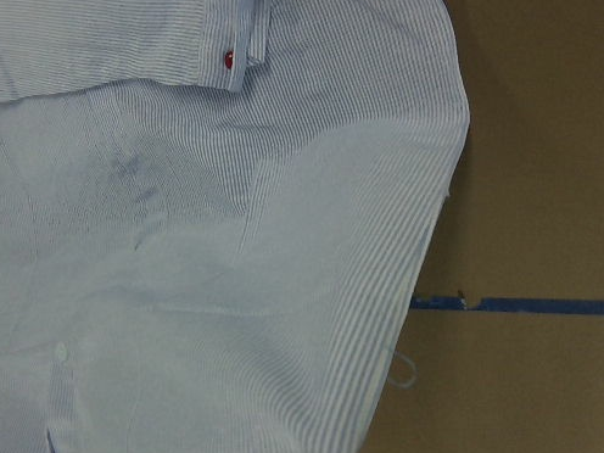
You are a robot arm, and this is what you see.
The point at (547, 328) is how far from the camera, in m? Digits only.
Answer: 0.359
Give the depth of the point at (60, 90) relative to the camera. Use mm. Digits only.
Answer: 450
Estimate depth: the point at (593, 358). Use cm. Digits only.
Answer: 35.4
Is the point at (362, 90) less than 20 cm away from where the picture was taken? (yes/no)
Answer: no
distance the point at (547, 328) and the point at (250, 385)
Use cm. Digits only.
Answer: 21.1
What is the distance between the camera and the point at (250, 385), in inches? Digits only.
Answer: 9.5
